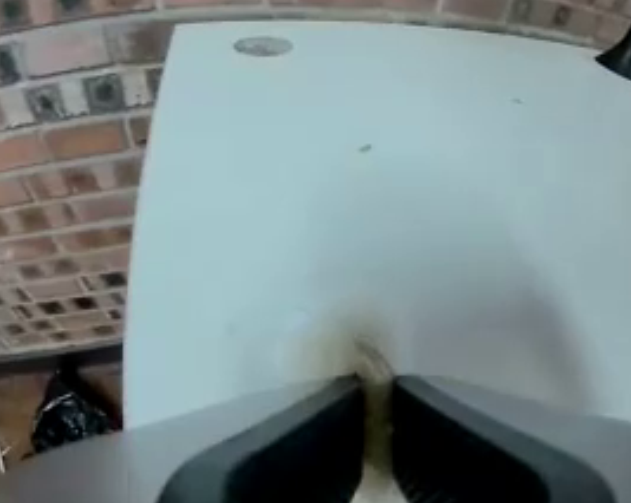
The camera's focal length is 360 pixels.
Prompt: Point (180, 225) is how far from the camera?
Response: About 17.2 cm

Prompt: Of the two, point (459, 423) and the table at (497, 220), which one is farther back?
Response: The table at (497, 220)

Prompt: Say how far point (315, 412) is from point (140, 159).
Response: About 50.2 cm

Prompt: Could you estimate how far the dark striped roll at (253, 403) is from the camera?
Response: No dark striped roll in this image

